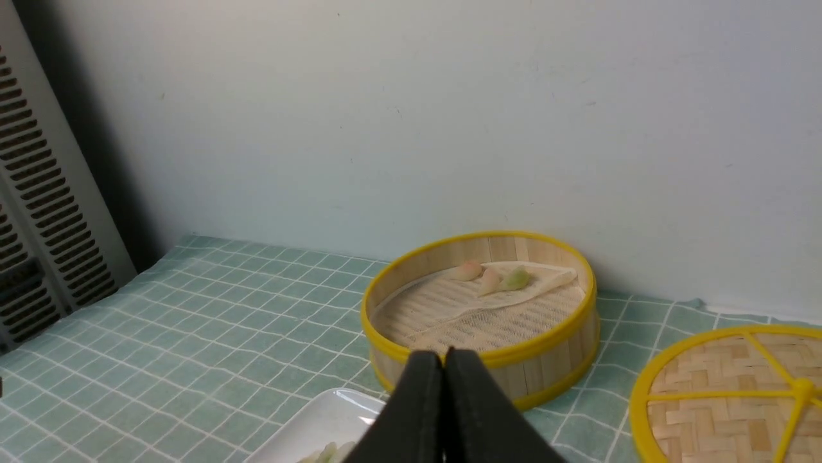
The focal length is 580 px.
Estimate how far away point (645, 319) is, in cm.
64.6
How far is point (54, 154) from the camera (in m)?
1.051
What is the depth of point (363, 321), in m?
0.630
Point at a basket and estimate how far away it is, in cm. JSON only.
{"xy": [478, 325], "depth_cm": 64.5}
